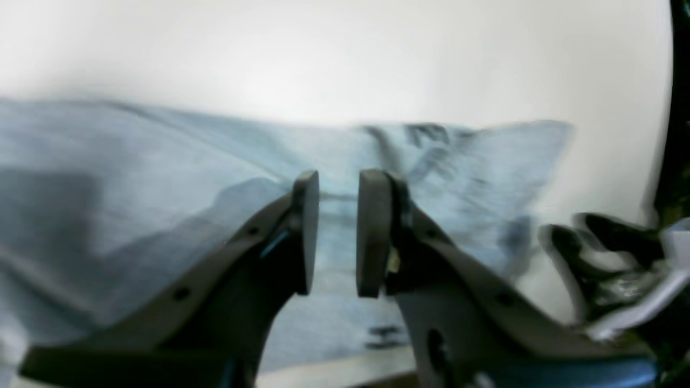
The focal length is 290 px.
Prompt: Based on this photo, what's the distance between the spot at (x=161, y=188) and the spot at (x=435, y=117)? (in cm) Tell me briefly.
Response: 20.0 cm

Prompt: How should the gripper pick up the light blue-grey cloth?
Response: Pinch a raised fold and lift gently.

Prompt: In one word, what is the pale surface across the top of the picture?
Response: Table

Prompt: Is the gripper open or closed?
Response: The gripper is slightly open, with a small gap between its fingertips.

Prompt: Is the spot at (x=161, y=188) less than 30 cm away from where the picture was taken?
Response: yes

